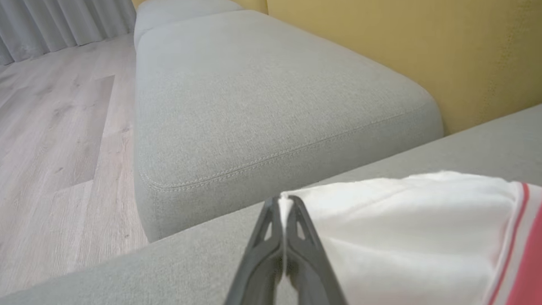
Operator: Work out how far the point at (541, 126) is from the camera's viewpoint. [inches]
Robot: 13.1 in
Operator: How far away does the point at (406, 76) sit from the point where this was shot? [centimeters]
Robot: 61.6 cm
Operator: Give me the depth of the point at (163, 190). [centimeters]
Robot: 39.3 cm
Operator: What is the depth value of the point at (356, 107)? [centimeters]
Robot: 46.7 cm
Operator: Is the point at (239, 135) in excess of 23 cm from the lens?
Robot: yes
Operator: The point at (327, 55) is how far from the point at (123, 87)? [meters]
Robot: 1.506 m
